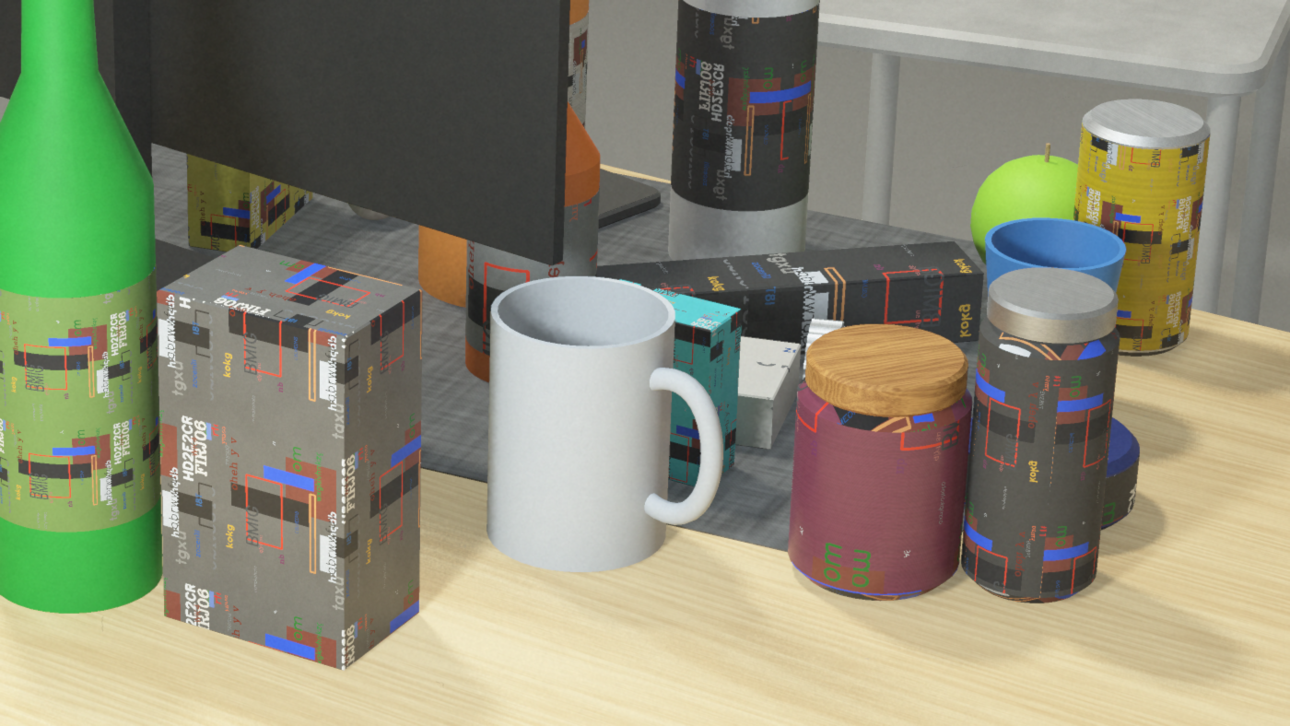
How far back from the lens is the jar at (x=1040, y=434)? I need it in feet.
Roughly 5.0ft

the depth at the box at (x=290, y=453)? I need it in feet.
Roughly 4.8ft

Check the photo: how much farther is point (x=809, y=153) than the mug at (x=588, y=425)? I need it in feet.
Roughly 1.2ft

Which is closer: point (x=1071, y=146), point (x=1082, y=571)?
Point (x=1082, y=571)

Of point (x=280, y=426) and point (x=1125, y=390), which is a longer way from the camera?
Point (x=1125, y=390)

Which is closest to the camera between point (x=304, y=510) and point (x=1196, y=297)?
Point (x=304, y=510)

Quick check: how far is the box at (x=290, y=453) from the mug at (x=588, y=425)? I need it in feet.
Roughly 0.5ft

